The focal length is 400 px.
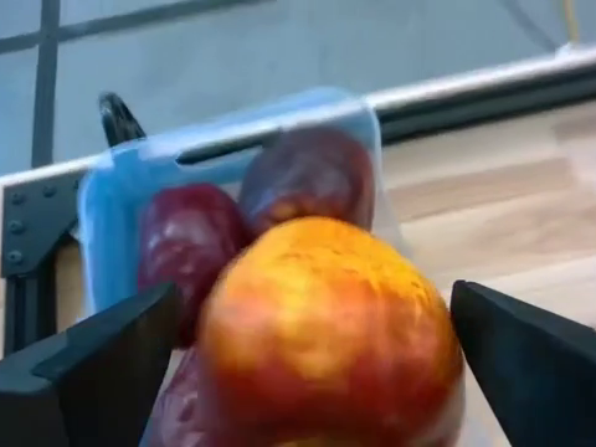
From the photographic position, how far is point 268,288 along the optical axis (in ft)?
0.28

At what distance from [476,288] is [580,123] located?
0.23 metres

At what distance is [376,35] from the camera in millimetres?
1338

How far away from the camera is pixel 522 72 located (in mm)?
263

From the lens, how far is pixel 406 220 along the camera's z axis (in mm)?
251

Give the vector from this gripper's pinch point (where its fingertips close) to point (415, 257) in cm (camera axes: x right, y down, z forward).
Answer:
(6.5, 0.0, 13.4)

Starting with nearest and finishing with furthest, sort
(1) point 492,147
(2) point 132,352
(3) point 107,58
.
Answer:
(2) point 132,352, (1) point 492,147, (3) point 107,58

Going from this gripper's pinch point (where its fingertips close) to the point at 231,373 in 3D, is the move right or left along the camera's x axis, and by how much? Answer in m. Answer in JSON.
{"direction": "left", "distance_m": 0.019}

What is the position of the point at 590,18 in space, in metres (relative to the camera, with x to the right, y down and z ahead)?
(0.920, -0.647, 1.303)

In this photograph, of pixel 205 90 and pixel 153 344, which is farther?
pixel 205 90

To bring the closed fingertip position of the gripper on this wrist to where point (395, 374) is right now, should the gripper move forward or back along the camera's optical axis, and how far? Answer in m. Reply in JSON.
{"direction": "back", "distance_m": 0.027}

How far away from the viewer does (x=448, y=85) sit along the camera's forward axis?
265 millimetres

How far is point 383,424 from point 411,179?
0.20m

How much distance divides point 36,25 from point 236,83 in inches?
35.25

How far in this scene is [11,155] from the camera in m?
1.33

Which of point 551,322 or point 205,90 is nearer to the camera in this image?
point 551,322

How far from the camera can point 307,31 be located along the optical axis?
136.7 cm

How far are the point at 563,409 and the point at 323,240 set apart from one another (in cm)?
5.6

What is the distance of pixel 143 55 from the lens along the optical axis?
1399 millimetres

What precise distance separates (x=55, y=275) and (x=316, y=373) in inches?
8.98

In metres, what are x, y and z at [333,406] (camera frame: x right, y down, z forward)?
(0.007, 0.036, 0.079)

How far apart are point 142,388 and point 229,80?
1.36 metres

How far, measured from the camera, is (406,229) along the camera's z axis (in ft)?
0.82

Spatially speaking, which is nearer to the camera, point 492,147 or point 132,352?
point 132,352

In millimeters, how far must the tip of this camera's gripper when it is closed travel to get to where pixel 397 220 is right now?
154

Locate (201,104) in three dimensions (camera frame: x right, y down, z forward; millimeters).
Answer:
(-317, -389, 1311)

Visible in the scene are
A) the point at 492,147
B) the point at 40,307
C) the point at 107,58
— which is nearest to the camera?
the point at 40,307
